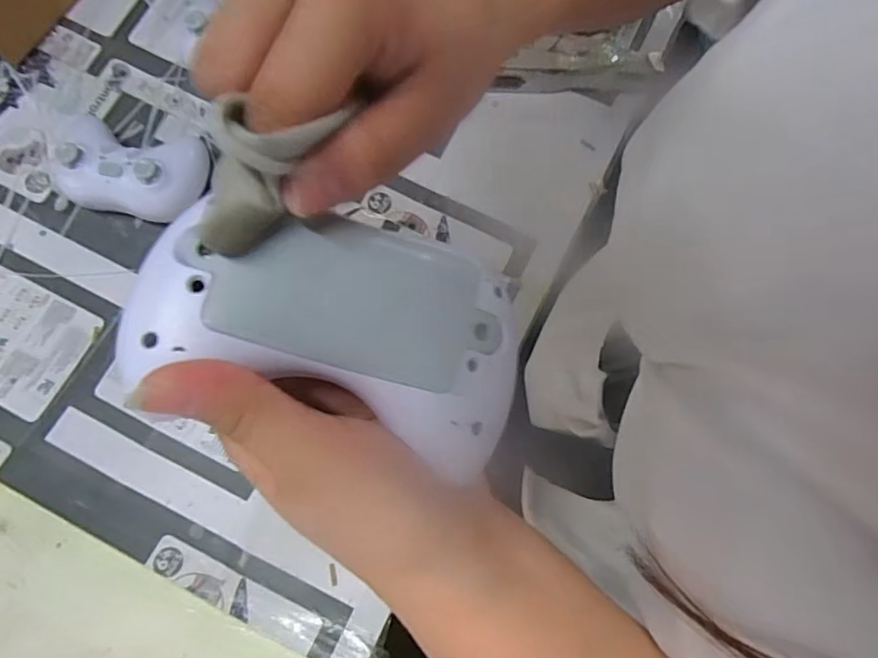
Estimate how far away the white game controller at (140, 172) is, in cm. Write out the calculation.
Edges: (51, 152), (207, 184)
Actual size ≈ 12.5 cm
Size in the image = √((207 - 51)² + (184 - 152)²) = 159 px
Focal length ≈ 540 px
Distance = focal length × actual size / size in the image = 540 × 12.5 / 159 = 42.5 cm
